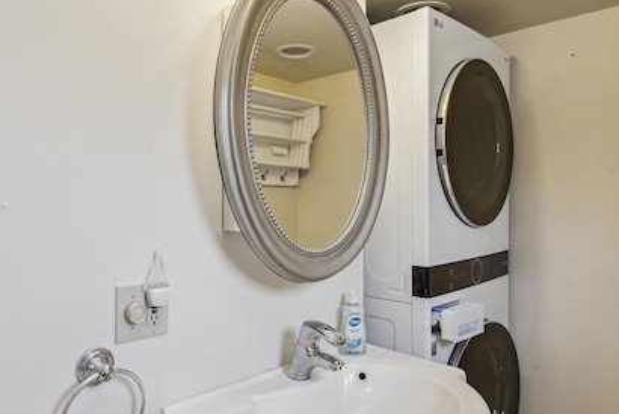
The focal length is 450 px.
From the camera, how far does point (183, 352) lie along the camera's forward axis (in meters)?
1.03

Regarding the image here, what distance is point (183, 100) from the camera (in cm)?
106

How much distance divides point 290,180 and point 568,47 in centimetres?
149

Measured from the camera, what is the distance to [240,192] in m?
1.03

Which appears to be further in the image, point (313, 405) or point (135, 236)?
point (313, 405)

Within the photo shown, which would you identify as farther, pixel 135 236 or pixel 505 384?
pixel 505 384

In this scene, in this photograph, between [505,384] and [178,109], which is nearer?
[178,109]

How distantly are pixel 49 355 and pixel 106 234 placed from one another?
0.86ft

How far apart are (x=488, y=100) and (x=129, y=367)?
1613mm

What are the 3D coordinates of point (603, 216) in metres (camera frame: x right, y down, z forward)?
(1.16, 0.05, 1.93)

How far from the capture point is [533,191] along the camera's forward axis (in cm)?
210

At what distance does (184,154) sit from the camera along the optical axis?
1.06 meters

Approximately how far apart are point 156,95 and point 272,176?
0.34 metres

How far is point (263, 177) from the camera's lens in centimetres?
113

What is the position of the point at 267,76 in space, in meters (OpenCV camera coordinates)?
(-0.11, -0.33, 1.17)

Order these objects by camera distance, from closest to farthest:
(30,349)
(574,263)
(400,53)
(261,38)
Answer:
(30,349), (261,38), (400,53), (574,263)

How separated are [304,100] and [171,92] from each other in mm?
394

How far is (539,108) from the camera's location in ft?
6.84

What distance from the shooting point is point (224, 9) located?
1.15m

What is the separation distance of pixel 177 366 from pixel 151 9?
32.3 inches

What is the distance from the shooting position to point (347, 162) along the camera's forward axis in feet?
4.51

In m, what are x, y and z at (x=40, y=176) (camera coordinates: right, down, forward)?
(-0.52, -0.06, 0.82)

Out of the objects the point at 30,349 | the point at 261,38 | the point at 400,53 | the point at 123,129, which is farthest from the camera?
the point at 400,53
